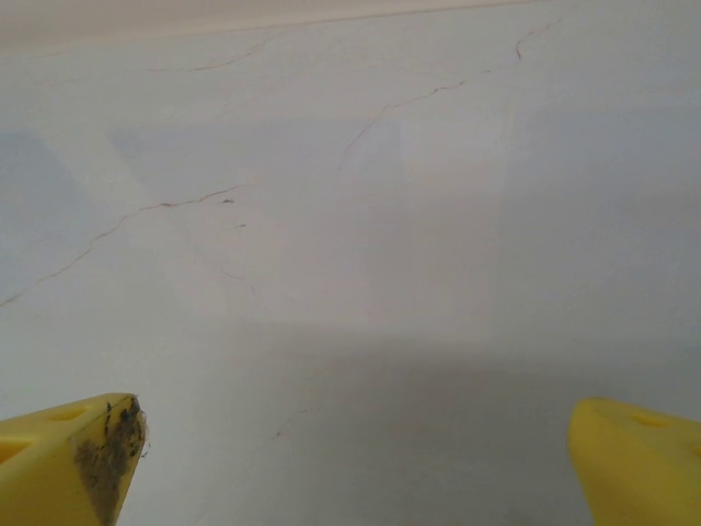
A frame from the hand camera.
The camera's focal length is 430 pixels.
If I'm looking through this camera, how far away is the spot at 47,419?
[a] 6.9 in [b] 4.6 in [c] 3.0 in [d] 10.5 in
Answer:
c
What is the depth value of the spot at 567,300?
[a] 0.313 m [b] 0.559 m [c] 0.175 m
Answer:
c
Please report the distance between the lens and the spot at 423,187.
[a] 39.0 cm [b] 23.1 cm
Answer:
b
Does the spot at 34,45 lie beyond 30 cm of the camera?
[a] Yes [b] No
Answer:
a
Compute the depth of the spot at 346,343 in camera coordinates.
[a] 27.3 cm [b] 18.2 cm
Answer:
b
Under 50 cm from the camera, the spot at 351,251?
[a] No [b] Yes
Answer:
b
